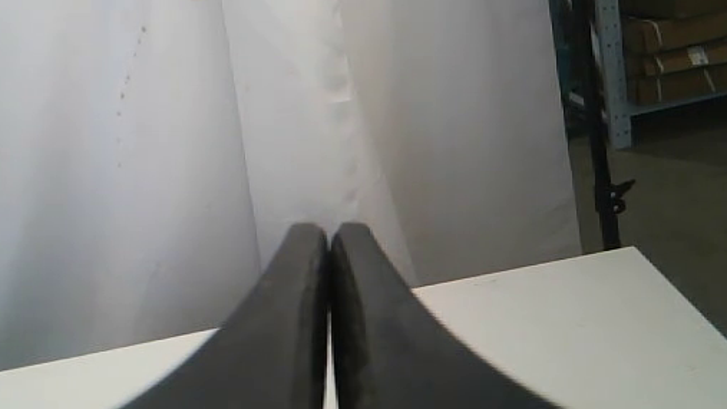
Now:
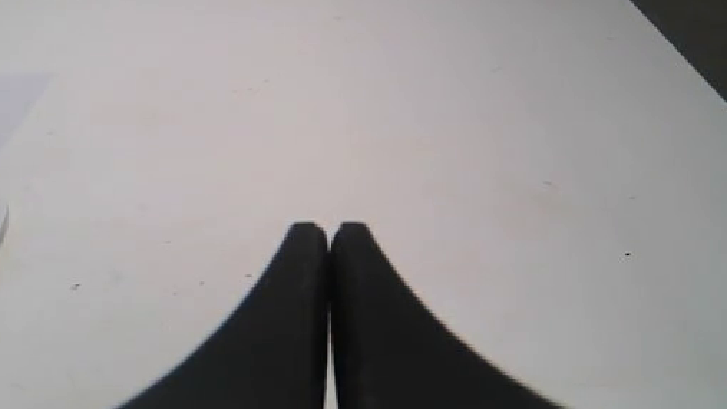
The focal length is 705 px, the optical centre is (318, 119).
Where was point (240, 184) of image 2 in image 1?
out of view
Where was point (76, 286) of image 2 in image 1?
out of view
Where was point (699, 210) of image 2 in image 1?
out of view
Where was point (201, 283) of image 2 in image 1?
out of view
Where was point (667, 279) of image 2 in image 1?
out of view
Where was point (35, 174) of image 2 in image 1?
out of view
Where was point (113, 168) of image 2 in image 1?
out of view
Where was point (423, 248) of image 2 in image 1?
out of view
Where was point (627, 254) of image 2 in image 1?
out of view
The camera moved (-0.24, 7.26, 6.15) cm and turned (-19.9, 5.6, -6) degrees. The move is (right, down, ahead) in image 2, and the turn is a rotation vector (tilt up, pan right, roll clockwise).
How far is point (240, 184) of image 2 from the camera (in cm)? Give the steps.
In image 1: out of view, so can't triangulate
Depth ~ 41.4 cm
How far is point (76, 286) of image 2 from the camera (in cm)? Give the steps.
In image 1: out of view, so can't triangulate
Depth ~ 35.6 cm
